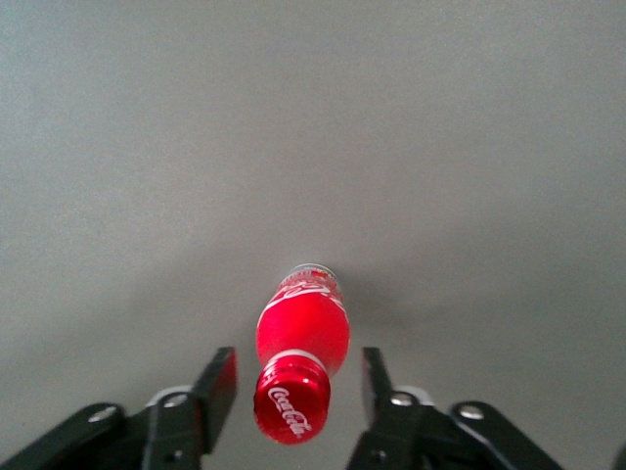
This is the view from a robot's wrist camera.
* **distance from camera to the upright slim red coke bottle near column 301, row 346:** 0.153 metres
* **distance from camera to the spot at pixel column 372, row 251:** 0.314 metres
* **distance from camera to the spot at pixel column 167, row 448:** 0.085 metres
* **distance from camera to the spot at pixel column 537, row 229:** 0.313 metres
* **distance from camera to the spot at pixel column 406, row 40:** 0.303 metres
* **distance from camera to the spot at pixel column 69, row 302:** 0.317 metres
